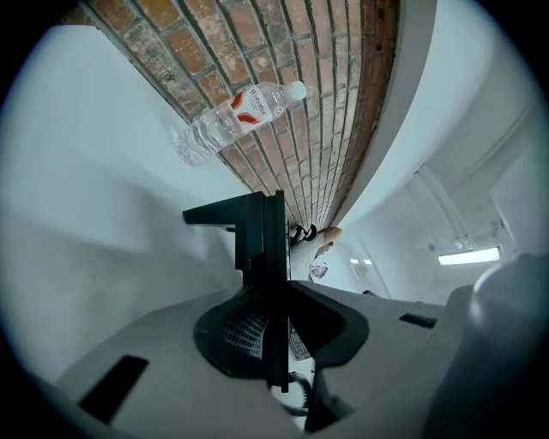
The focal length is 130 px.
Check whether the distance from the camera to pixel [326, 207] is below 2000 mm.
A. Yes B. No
A
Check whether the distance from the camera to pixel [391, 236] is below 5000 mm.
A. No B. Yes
B
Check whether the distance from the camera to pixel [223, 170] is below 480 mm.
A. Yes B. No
A
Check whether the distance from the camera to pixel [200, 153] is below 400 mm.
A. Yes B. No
A
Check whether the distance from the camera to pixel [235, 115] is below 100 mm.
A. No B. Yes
A
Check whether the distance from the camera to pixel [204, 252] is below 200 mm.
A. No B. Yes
B
